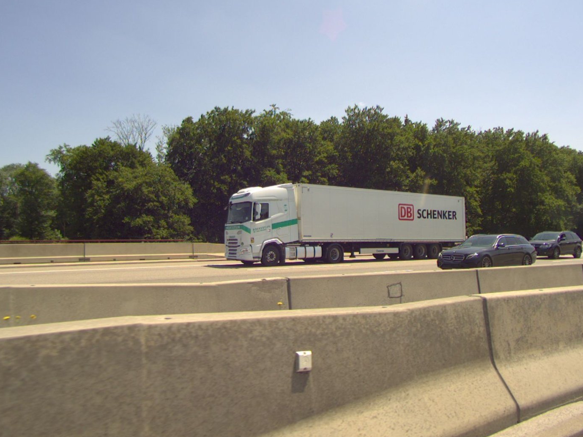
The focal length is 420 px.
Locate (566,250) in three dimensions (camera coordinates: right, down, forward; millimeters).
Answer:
(17845, 1998, 28737)

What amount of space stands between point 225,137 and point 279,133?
938 centimetres

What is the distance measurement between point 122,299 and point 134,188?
4623 cm

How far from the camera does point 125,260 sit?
862 inches

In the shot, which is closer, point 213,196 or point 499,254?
point 499,254

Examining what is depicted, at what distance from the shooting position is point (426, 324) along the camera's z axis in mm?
2968

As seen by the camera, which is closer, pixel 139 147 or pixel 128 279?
pixel 128 279

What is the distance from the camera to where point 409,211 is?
2595 cm

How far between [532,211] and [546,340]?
3470 inches

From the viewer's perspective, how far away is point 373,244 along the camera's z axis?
2389cm

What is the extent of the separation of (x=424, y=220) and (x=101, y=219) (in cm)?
3420

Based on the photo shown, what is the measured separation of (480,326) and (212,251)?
2271 cm

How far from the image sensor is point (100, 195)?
155ft

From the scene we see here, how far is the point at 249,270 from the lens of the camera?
17896mm

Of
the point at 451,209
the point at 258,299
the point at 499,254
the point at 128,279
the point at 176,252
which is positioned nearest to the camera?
the point at 258,299

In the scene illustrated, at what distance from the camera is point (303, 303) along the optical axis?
15.5 feet

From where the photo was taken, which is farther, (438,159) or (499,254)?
(438,159)

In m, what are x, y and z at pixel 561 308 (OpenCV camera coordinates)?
(2.50, 0.80, 4.11)

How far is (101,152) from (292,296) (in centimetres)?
5691

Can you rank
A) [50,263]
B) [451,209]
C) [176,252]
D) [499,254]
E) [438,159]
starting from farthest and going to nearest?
1. [438,159]
2. [451,209]
3. [176,252]
4. [50,263]
5. [499,254]

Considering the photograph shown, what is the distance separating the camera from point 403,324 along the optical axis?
9.24 ft

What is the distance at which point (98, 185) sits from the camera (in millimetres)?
46822

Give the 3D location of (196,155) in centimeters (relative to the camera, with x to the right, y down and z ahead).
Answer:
(-1381, -879, 5928)
